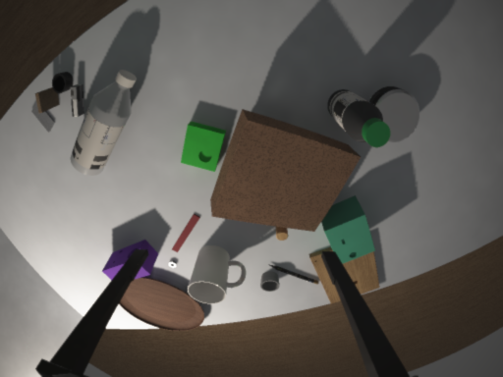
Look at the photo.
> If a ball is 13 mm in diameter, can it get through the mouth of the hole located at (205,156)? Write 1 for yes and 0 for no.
1
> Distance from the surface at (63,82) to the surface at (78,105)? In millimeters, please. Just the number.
62
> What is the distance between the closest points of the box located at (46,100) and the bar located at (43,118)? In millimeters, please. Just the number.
30
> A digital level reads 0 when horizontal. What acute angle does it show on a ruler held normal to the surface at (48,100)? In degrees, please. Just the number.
0
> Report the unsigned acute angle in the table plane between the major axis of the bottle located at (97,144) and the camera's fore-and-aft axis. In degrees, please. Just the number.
36
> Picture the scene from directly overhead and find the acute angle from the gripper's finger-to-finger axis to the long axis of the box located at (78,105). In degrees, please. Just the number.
81
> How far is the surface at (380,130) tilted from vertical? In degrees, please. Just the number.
90
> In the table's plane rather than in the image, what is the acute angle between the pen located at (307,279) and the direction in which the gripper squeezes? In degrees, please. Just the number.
29
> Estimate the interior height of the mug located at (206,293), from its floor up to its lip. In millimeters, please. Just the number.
94
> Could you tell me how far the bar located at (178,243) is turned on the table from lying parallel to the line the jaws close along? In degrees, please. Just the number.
57
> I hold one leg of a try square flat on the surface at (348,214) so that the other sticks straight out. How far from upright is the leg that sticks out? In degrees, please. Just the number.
90
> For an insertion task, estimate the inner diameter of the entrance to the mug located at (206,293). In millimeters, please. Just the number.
72
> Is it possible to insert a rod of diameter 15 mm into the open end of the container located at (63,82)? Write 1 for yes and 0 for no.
1
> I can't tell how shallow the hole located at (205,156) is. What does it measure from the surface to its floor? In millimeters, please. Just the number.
5
